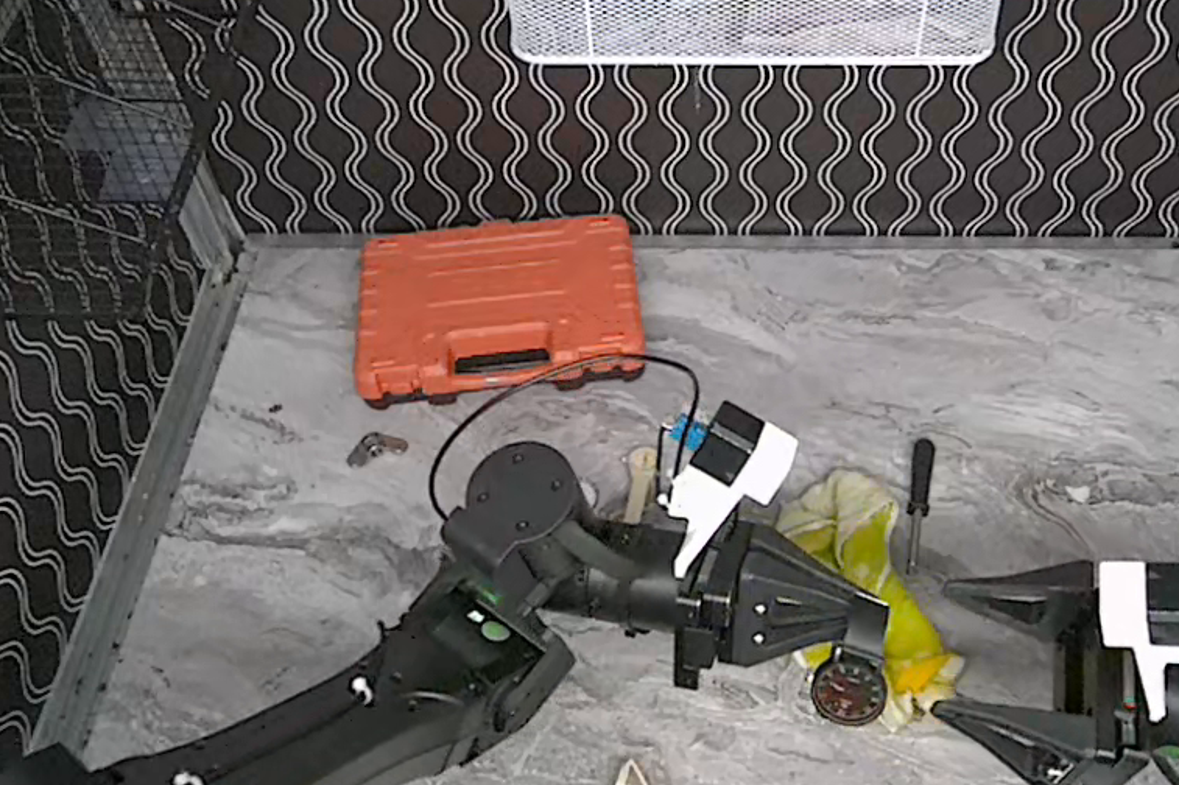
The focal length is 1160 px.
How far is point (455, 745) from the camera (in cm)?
58.9
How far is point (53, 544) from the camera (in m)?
0.984
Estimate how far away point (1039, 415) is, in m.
1.099
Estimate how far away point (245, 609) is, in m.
0.973
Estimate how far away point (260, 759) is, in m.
0.497
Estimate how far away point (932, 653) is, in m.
0.925
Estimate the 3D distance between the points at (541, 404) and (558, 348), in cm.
6.3
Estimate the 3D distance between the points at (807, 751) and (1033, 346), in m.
0.477
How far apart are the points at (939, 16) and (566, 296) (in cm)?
43.6
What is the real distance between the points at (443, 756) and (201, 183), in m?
0.803
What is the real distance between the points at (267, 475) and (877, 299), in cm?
61.3
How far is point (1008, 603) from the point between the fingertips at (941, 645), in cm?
5.6
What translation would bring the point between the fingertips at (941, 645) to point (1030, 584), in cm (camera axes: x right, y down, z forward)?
4.8, -3.2, 0.1
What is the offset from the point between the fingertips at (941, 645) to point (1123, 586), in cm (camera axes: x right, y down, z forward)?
7.0, -4.7, -7.9
